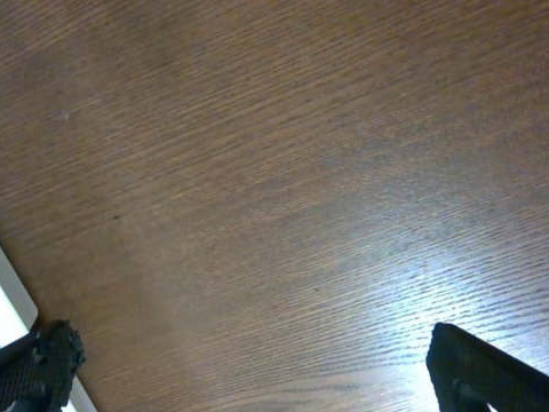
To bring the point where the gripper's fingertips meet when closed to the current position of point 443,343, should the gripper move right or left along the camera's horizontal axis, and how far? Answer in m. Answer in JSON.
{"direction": "right", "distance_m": 0.047}

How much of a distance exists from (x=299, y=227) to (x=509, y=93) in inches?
5.53

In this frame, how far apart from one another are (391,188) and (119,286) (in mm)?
182

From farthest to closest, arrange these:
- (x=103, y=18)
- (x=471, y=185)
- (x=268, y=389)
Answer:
1. (x=268, y=389)
2. (x=471, y=185)
3. (x=103, y=18)

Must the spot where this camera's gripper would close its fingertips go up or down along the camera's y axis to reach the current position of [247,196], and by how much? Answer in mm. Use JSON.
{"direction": "up", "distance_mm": 40}

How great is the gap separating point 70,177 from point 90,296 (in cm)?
7.9

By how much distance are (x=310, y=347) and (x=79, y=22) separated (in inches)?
9.56

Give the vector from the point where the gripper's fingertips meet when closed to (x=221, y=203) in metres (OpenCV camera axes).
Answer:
(-0.026, -0.036, 0.130)

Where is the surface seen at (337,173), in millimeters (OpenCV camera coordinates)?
(37, -19, 223)

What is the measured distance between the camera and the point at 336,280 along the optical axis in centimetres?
24.0

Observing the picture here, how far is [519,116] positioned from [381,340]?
6.29 inches

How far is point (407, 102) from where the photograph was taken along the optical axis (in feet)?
0.70

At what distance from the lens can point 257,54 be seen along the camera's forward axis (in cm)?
20.5

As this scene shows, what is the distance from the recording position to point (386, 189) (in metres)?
0.23

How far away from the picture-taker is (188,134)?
214 mm

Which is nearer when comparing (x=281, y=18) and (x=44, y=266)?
(x=281, y=18)

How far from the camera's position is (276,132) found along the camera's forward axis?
21.6cm

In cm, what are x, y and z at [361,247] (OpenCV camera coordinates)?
(5.4, 2.6, 23.5)

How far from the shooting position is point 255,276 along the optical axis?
0.24 meters

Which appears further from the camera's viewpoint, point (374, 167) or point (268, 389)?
point (268, 389)

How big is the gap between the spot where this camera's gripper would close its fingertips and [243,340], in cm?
16.4

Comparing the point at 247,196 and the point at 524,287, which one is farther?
the point at 524,287

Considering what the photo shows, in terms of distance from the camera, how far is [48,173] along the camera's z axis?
21.6 centimetres

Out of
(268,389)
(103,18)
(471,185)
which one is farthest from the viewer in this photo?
(268,389)

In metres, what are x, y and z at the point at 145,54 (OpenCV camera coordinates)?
(-0.072, -0.085, 0.202)

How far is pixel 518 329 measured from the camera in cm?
25.4

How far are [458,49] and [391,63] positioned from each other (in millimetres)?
36
